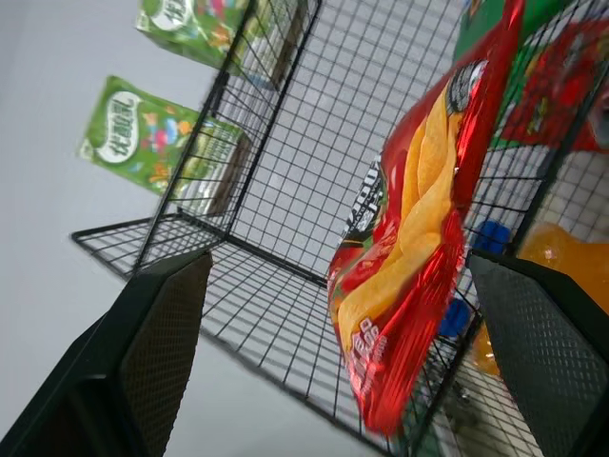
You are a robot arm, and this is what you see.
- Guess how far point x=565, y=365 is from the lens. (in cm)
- ~7 centimeters
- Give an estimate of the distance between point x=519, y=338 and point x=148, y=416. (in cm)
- ~8 centimeters
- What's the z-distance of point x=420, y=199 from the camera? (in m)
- ~0.12 meters
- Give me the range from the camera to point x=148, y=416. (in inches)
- ~3 inches
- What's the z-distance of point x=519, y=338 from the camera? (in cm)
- ~8 centimeters
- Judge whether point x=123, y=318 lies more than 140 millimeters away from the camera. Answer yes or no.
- No
